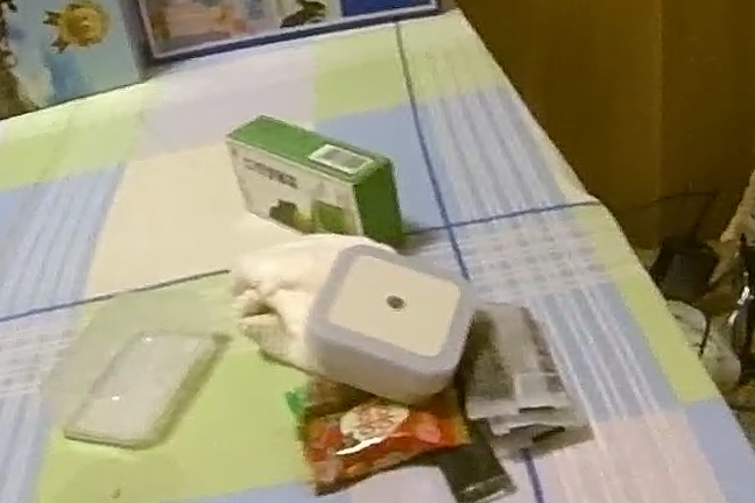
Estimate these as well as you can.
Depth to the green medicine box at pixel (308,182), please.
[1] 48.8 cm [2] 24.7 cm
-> [1] 48.8 cm
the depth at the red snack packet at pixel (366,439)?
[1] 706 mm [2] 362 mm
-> [2] 362 mm
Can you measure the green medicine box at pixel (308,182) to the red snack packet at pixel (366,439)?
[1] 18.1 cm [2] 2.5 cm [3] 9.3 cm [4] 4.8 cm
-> [1] 18.1 cm
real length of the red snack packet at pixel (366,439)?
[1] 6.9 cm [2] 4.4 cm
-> [1] 6.9 cm
